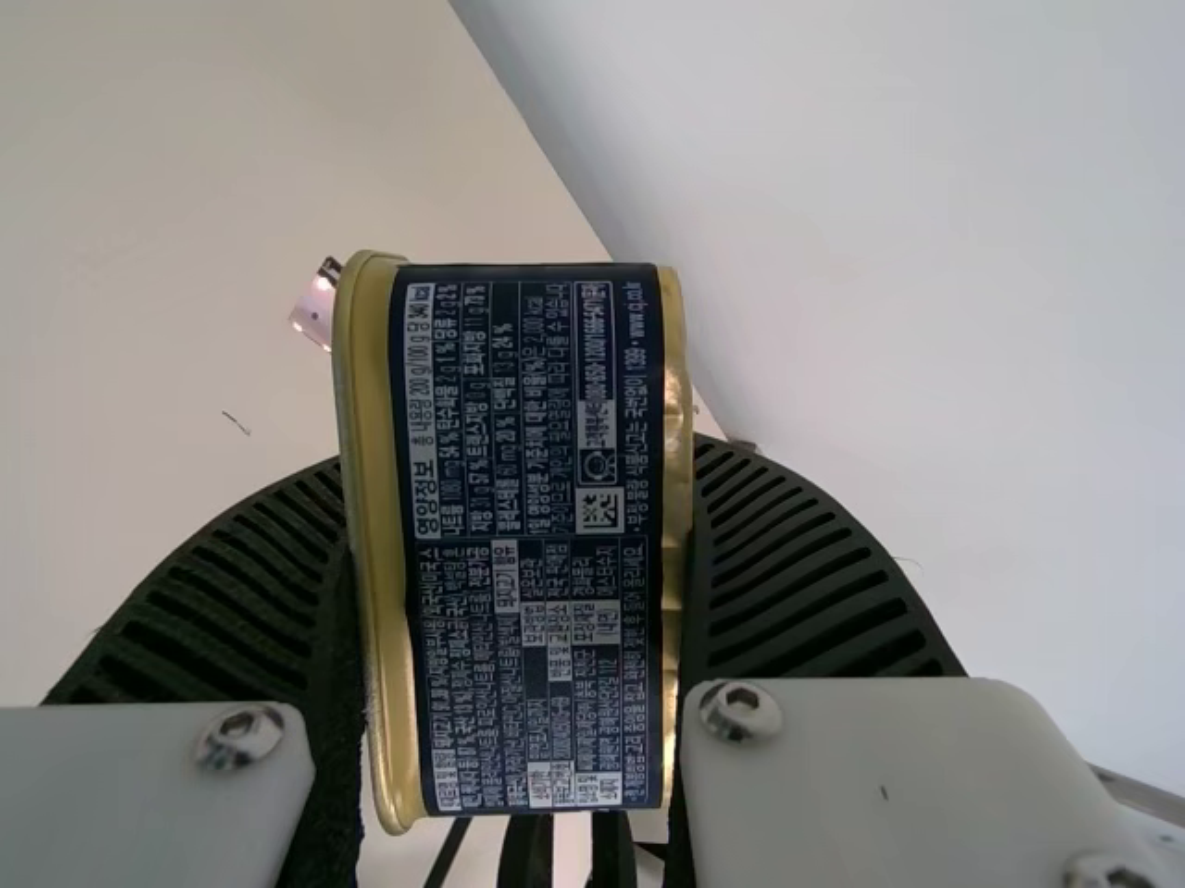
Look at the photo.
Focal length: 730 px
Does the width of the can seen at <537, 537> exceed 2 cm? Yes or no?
Yes.

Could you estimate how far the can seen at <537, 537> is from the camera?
0.10 m.

